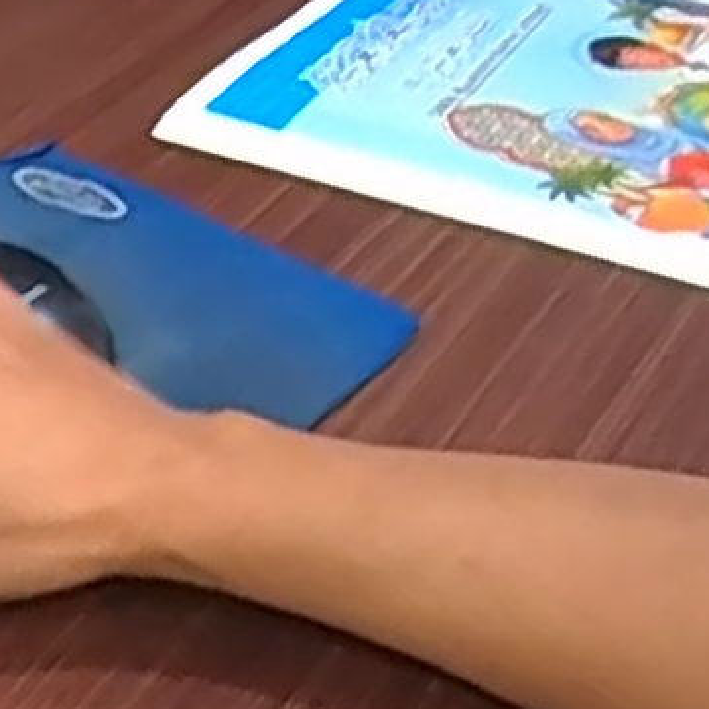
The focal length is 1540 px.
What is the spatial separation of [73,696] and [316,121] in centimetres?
32.6

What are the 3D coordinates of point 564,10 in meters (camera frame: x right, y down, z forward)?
(0.109, -0.178, 0.793)

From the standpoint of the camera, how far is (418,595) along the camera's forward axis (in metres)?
0.415

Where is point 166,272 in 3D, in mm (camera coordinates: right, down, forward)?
(-75, -32, 610)

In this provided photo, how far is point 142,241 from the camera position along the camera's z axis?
0.622 meters

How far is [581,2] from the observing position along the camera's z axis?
79.9 centimetres

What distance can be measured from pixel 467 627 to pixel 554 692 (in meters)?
0.028

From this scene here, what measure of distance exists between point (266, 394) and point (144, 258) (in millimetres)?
89

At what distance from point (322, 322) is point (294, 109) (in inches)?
6.06

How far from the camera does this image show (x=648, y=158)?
67.8 cm

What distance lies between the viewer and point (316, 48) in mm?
747

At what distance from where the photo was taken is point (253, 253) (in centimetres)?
60.6

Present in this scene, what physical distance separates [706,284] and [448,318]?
11.0 centimetres

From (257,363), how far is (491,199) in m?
0.133

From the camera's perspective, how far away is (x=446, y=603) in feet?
1.358

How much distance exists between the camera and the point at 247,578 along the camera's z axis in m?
0.423

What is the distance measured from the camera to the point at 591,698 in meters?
0.409

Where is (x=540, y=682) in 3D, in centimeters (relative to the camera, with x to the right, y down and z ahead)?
(4.9, 8.5, 41.3)
